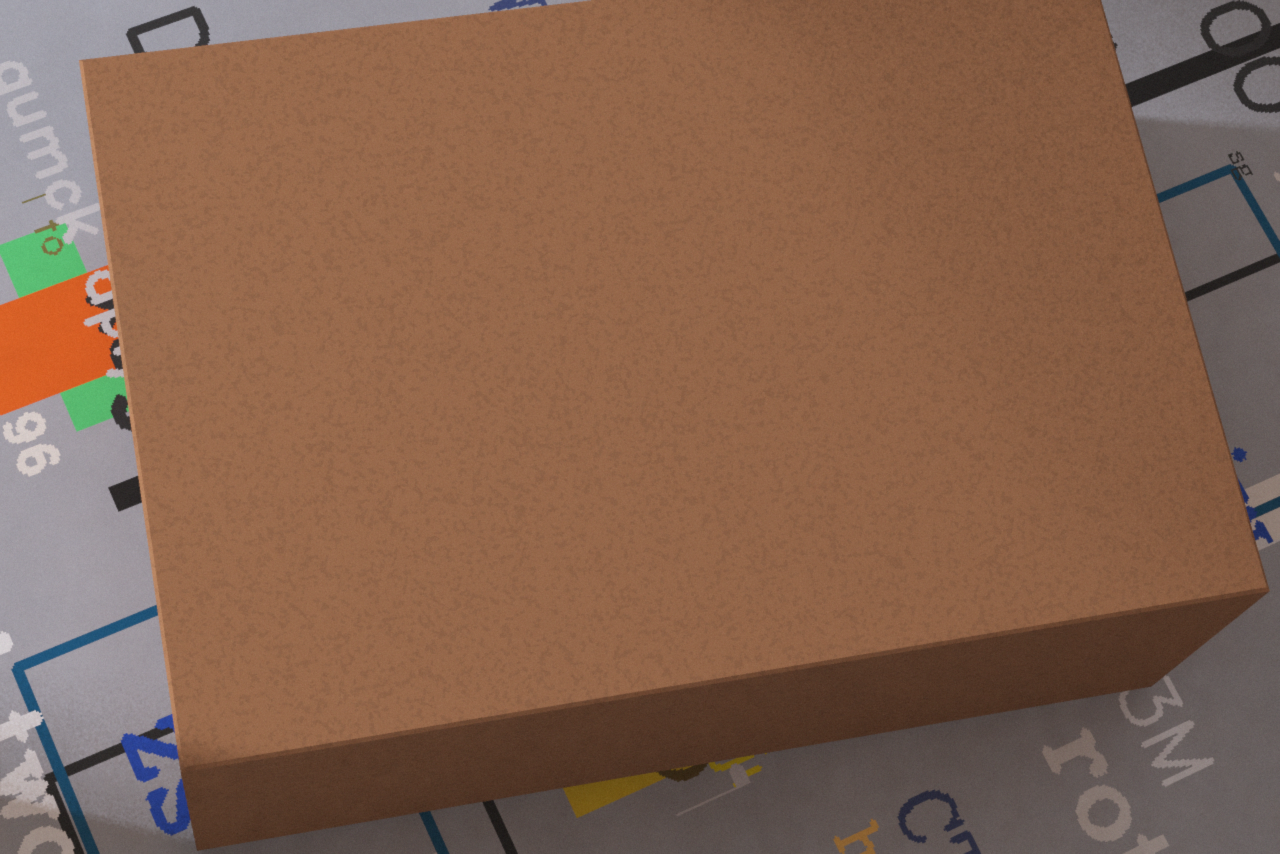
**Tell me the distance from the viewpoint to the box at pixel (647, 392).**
~553 mm

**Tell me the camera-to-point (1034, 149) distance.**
~585 mm

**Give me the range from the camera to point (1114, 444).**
~562 mm

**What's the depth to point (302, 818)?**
~581 mm

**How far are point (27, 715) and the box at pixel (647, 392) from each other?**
~168 mm

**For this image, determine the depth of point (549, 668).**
~530 mm

